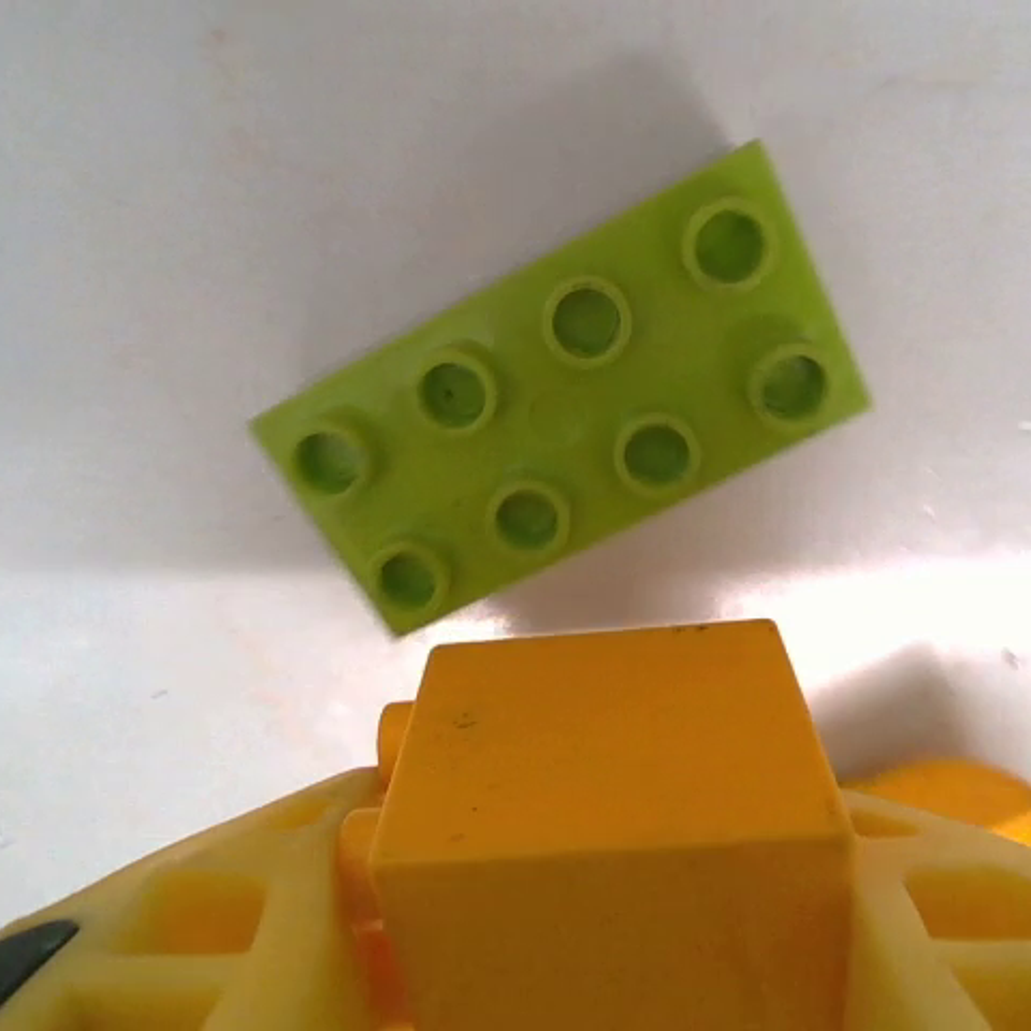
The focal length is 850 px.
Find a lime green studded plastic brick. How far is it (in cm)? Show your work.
Pixel: (666, 349)
Opposite edges: (316, 521), (814, 273)
Size in the image = √((814 − 316)² + (521 − 273)²) = 556 px
Actual size ≈ 6.1 cm
Distance = focal length × actual size / size in the image = 850 × 6.1 / 556 = 9.3 cm
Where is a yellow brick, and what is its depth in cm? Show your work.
Pixel: (615, 836)
Opposite edges: (379, 826), (847, 826)
Size in the image = 847 − 379 = 468 px
Actual size ≈ 3.8 cm
Distance = focal length × actual size / size in the image = 850 × 3.8 / 468 = 6.9 cm
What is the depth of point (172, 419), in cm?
11.4
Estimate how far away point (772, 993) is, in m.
0.060
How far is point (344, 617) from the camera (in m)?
0.125
